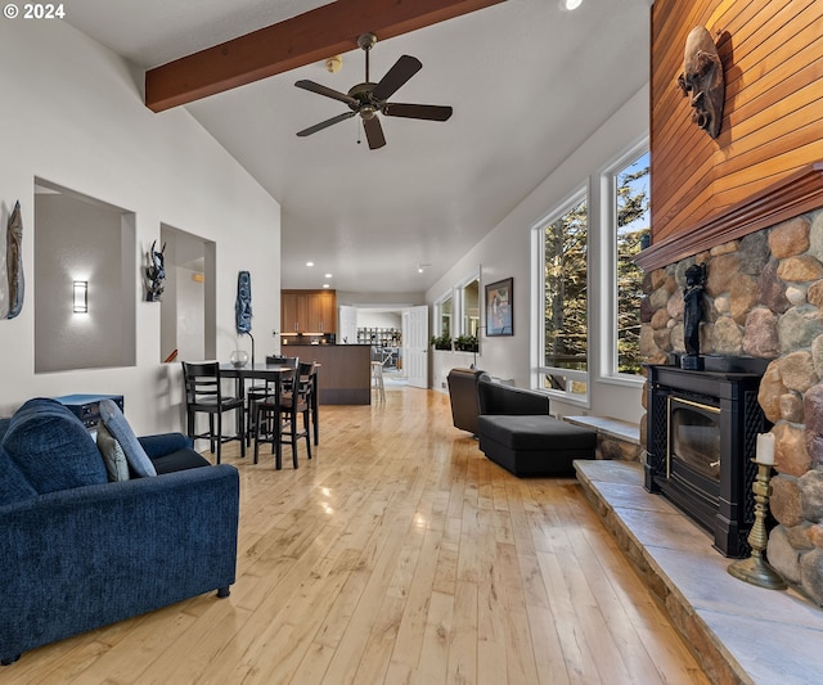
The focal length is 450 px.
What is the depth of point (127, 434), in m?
1.91
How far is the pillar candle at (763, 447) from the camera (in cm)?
159.9
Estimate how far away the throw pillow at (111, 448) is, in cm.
181.4
